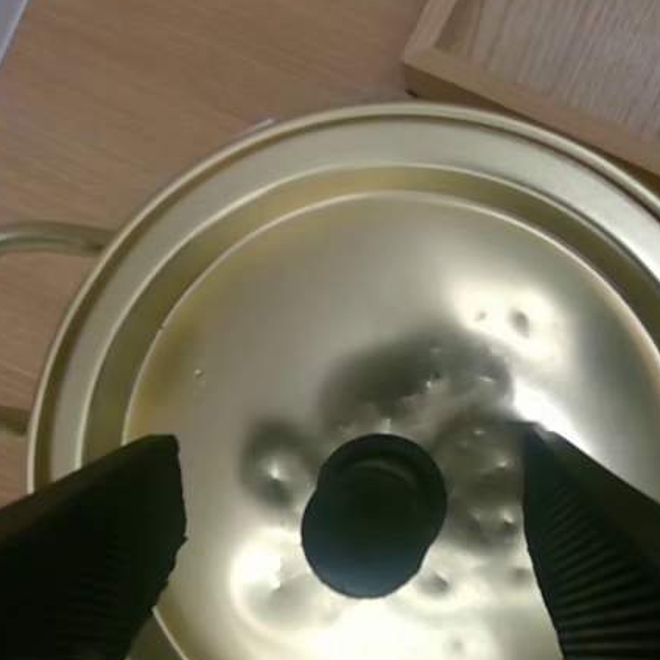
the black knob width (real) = 2.4 centimetres
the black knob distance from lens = 10.5 centimetres
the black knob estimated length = 3.4 centimetres
